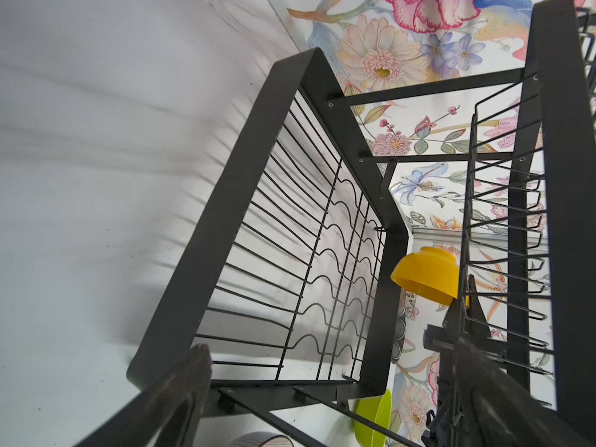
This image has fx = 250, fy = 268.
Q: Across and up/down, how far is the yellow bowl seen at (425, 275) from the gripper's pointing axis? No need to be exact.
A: 13 centimeters to the right, 13 centimeters down
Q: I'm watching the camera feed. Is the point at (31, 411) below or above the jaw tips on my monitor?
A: below
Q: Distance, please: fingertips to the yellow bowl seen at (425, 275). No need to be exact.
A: 27 centimeters
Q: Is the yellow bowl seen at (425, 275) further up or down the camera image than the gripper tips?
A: up
